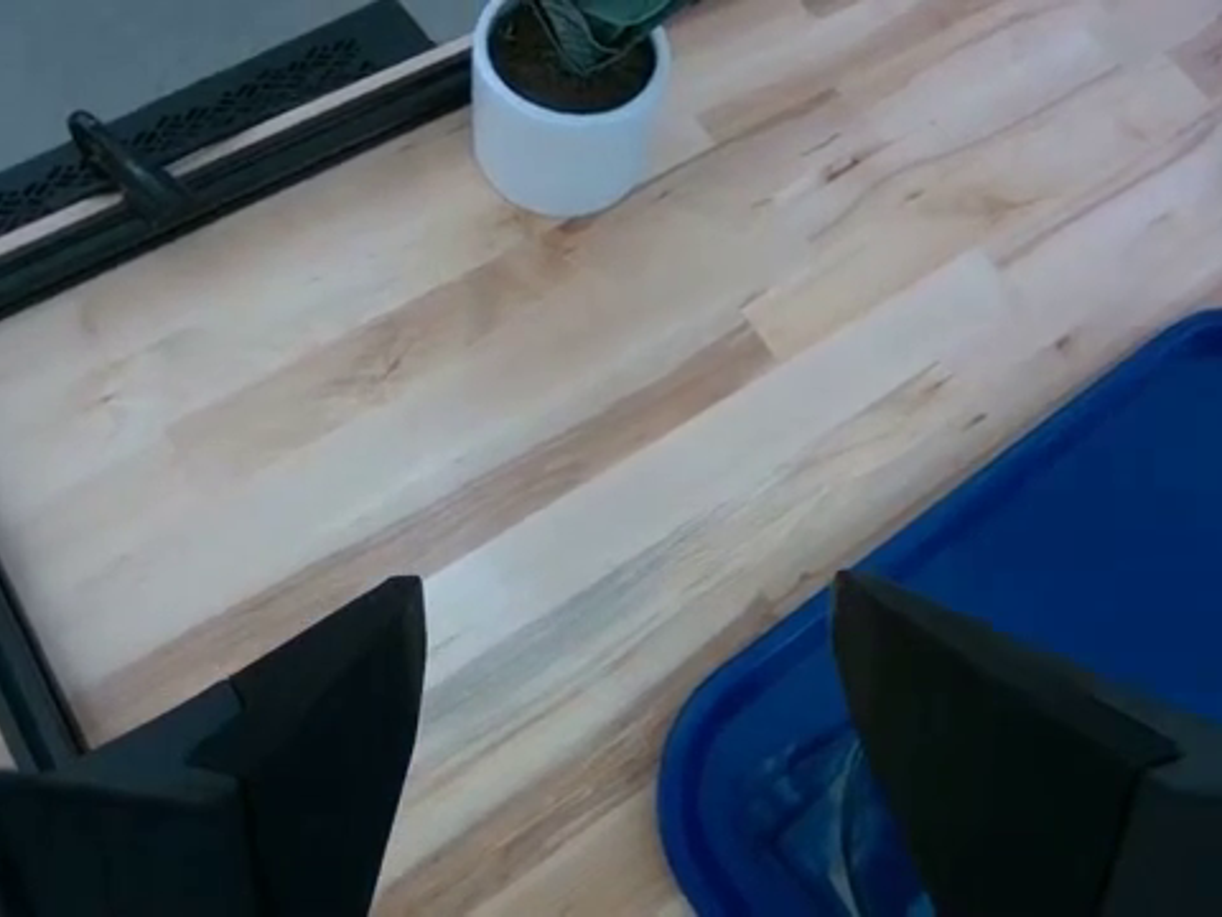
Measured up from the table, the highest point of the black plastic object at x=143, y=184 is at 3.9 centimeters.
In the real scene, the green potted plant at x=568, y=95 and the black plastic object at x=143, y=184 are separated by 21.5 centimeters, point to point.
